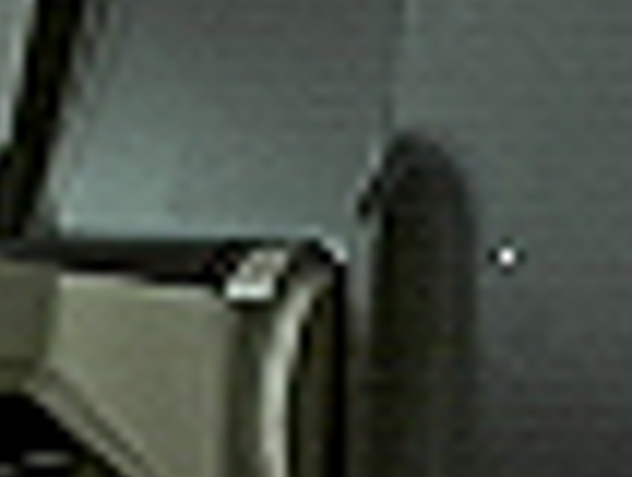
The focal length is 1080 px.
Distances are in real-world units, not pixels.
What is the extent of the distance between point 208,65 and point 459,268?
19.5cm

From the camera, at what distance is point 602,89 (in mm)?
423

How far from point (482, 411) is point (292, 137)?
17.5 centimetres

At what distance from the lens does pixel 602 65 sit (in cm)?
42.4

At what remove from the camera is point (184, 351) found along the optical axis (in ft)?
1.113

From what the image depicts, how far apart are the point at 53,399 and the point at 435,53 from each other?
223 mm

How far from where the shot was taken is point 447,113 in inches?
17.08

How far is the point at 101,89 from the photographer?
0.559 meters

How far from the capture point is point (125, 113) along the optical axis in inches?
21.66

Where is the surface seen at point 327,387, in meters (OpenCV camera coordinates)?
(0.005, 0.053, 0.387)

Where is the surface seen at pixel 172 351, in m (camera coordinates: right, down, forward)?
(-0.043, 0.034, 0.335)

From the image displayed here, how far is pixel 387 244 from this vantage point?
420 millimetres

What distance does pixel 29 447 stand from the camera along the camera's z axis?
1.014 ft

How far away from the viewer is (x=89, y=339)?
303 mm

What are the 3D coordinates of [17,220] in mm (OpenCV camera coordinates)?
(-144, -9, 542)
